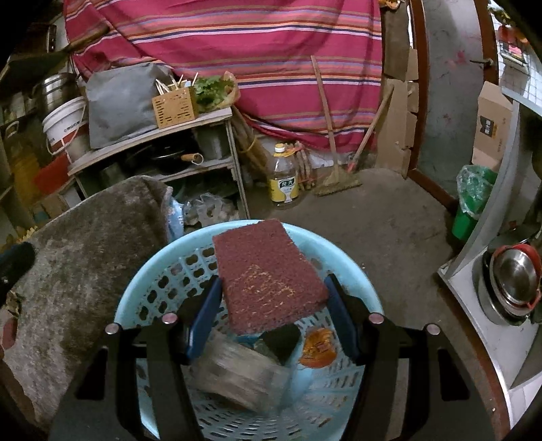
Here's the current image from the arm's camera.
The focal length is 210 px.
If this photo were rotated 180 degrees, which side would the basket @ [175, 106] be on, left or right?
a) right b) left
a)
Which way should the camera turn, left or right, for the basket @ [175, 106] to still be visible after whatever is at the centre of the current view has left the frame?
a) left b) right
a)
